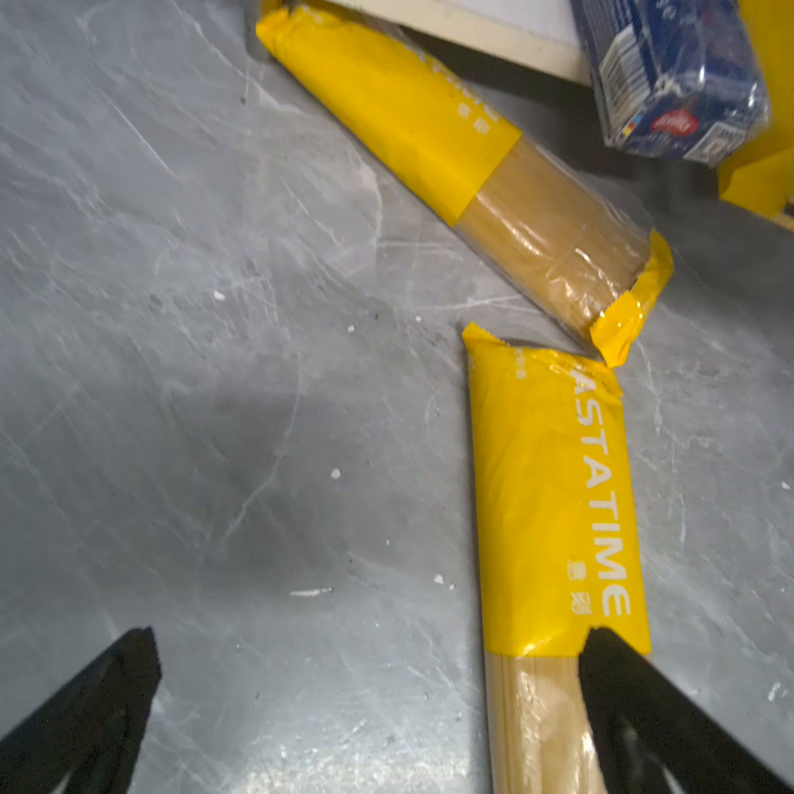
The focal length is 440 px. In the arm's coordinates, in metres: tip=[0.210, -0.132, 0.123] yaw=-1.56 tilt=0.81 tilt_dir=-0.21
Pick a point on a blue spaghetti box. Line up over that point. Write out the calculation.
Blue spaghetti box: pixel (679, 81)
Going straight down, the gripper lands at: (309, 605)
Error right in the picture ≈ 0.142 m
Error up in the picture ≈ 0.205 m
Picture right, in the arm's axes = (cos(yaw), sin(yaw)) = (cos(-1.56), sin(-1.56)) = (0.011, -1.000)
Picture up, in the arm's axes = (-sin(yaw), cos(yaw)) = (1.000, 0.011)
Move = error right × picture right + error up × picture up = 0.142 × (0.011, -1.000) + 0.205 × (1.000, 0.011) = (0.207, -0.140) m
New position = tip + move = (0.210, -0.132) + (0.207, -0.140) = (0.417, -0.272) m
Length of the move = √(0.207² + (-0.140)²) = 0.250 m
Lined up before the move (within 0.02 m)? 0.250 ≥ 0.02, so no
